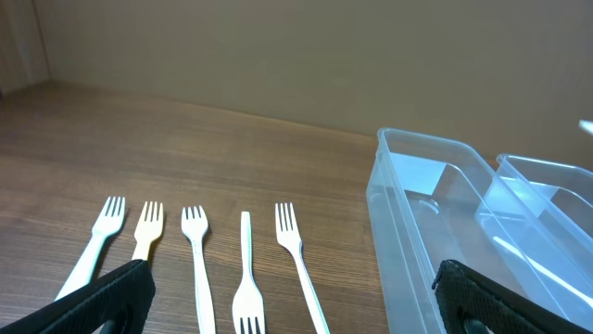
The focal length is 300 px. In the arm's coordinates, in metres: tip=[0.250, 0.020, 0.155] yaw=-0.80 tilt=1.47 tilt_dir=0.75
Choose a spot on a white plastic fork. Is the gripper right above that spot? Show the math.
White plastic fork: pixel (109, 221)
Where the gripper would land: below the image
Error right in the image ≈ -0.172 m
Error up in the image ≈ 0.176 m
Image right, in the arm's axes = (cos(yaw), sin(yaw)) = (cos(-0.80), sin(-0.80)) = (0.697, -0.717)
Image up, in the arm's axes = (-sin(yaw), cos(yaw)) = (0.717, 0.697)
Move = error right × image right + error up × image up = -0.172 × (0.697, -0.717) + 0.176 × (0.717, 0.697) = (0.006, 0.246) m
New position = tip + move = (0.250, 0.020) + (0.006, 0.246) = (0.256, 0.266) m
Length of the move = √(0.006² + 0.246²) = 0.246 m
Lined up (within 0.02 m)? 0.246 ≥ 0.02, so no
